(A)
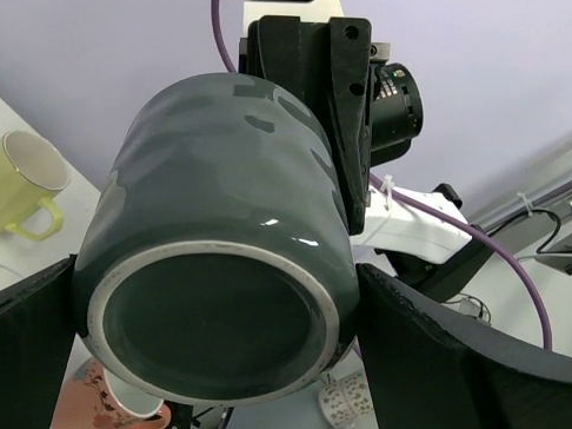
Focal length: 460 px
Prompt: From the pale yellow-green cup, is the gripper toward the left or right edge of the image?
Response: right

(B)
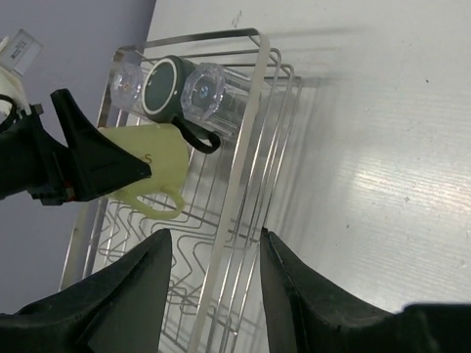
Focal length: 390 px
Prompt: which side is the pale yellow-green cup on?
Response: left

